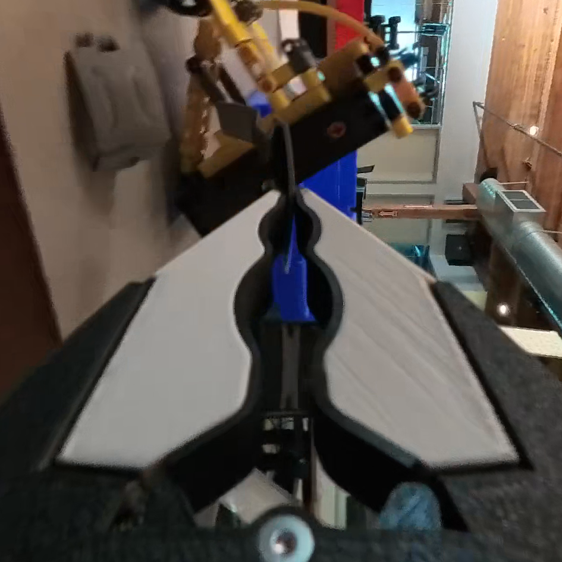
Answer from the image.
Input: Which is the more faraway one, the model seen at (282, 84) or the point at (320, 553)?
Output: The model seen at (282, 84)
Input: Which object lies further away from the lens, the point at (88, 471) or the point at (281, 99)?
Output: The point at (281, 99)
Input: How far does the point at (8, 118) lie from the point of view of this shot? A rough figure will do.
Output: 5in
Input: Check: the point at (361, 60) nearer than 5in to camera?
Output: No
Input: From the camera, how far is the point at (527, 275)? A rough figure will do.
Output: 185in
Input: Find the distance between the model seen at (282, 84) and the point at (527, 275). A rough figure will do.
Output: 202in
